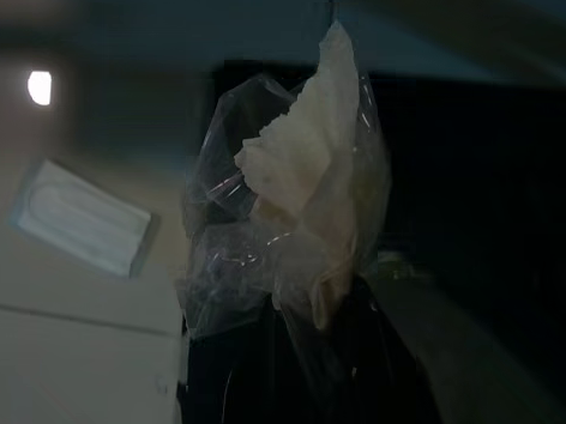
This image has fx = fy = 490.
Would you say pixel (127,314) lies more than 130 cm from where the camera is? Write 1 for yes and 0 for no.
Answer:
0
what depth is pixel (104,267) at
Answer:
58.6 cm
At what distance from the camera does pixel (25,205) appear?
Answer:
58.2 cm
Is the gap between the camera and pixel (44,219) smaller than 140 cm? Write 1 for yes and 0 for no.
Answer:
1
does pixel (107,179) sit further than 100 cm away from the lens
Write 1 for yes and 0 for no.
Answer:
0
